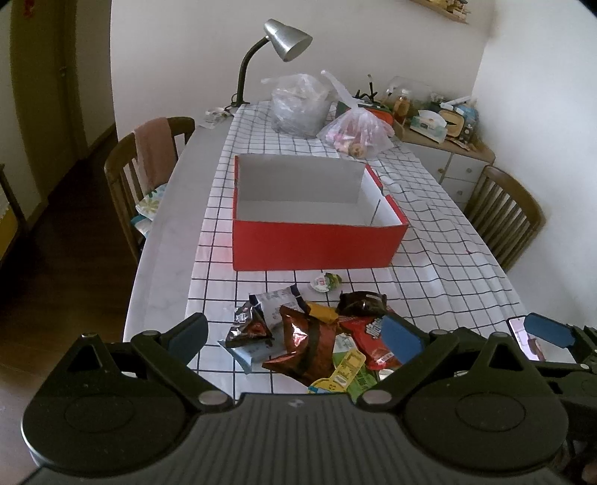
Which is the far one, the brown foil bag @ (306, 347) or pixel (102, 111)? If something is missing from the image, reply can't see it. pixel (102, 111)
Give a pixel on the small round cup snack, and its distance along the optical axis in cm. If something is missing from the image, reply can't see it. (325, 281), 43.9 cm
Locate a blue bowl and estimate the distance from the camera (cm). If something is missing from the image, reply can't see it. can't see it
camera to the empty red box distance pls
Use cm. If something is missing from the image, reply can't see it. 43.0
